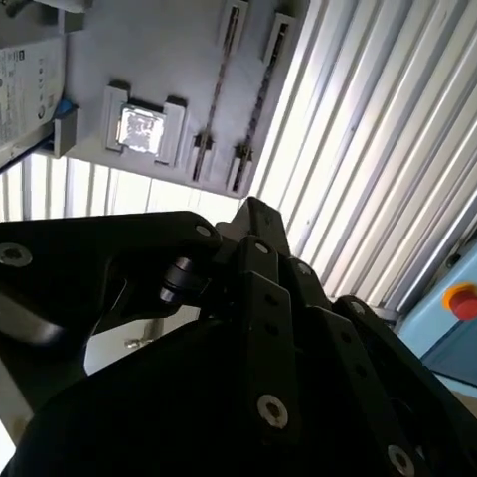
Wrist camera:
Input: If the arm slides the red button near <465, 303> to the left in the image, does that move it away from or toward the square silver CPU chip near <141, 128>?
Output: toward
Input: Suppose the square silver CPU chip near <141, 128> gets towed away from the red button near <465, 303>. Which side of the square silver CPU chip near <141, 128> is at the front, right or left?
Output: left
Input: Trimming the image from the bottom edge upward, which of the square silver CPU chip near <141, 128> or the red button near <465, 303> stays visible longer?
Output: the square silver CPU chip
